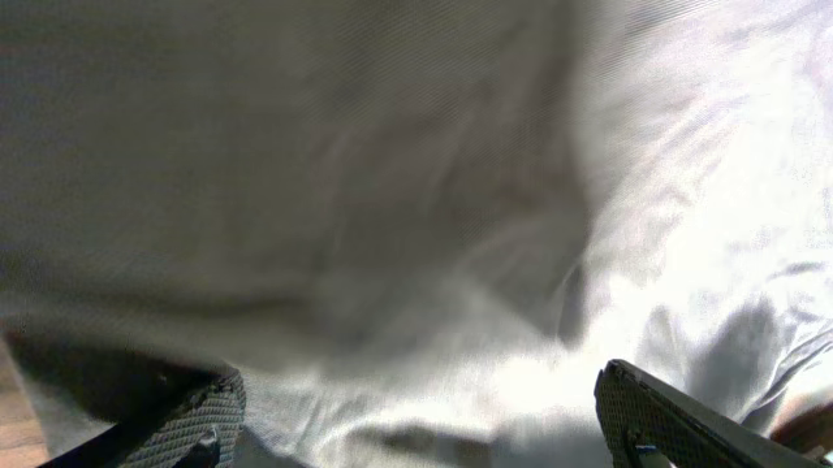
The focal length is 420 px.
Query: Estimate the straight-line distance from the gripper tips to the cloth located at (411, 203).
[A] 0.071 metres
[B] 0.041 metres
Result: B
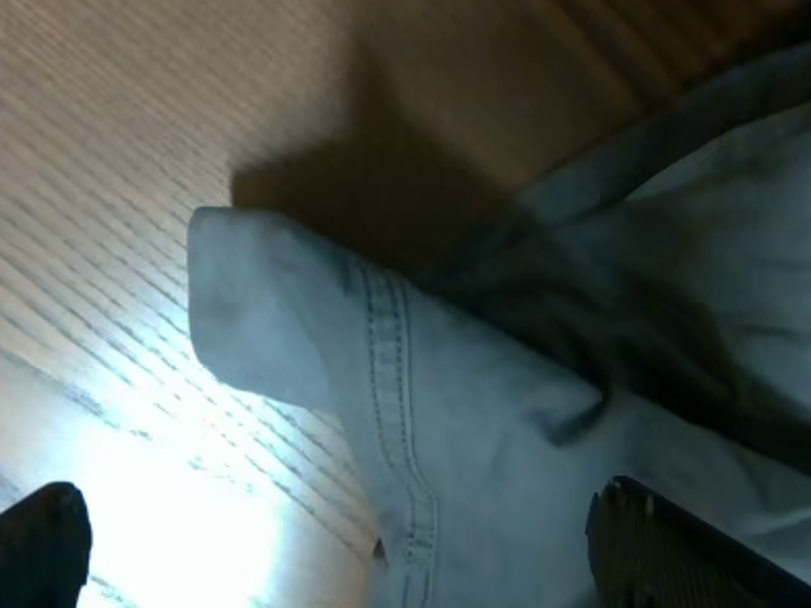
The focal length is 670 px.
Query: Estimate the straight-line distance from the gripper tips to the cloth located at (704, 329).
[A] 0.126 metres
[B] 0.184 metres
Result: B
